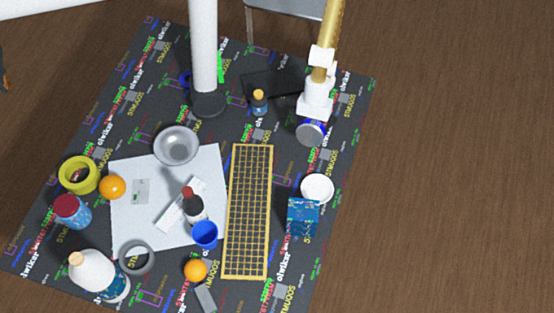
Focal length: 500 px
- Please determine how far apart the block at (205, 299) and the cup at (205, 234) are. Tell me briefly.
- Just about 0.19 meters.
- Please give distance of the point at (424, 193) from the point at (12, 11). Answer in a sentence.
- It comes to 1.90 meters.
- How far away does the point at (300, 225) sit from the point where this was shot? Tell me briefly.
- Around 1.40 meters.
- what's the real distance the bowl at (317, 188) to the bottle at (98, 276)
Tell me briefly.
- 0.68 meters or so.
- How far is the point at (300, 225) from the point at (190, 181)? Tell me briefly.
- Approximately 0.37 meters.
